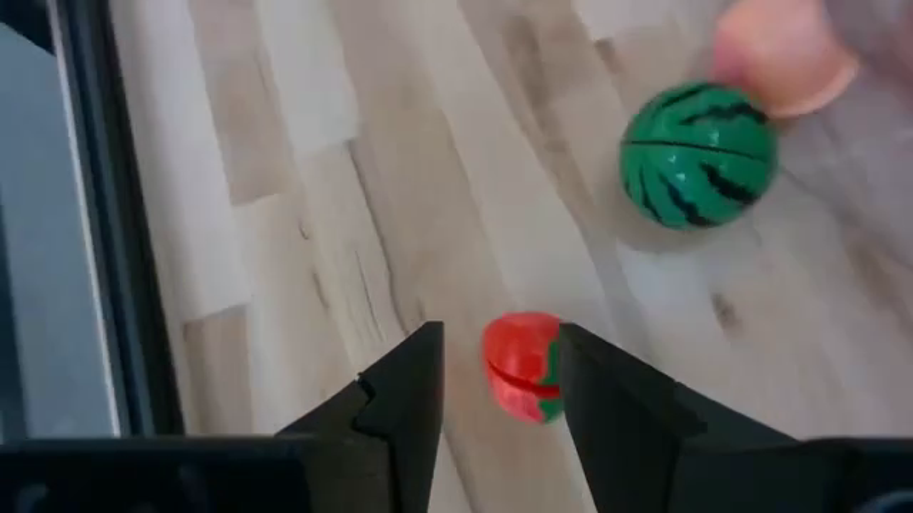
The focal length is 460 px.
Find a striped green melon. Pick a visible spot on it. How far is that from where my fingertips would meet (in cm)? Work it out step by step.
Where the fingertips would meet: pixel (503, 341), depth: about 11.0 cm
Striped green melon: pixel (699, 143), depth: about 17.3 cm
Forward = object depth - fingertip depth = 17.3 - 11.0 = 6.3 cm
Right of the fingertips: about 8.0 cm
Down from the fingertips: about -6.3 cm
Distance = sqrt(forward^2 + right^2 + down^2) = sqrt(6.3^2 + 8.0^2 + (-6.3)^2) = 12.0 cm
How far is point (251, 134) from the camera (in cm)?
26.9
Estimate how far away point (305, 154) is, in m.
0.262
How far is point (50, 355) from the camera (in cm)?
26.0
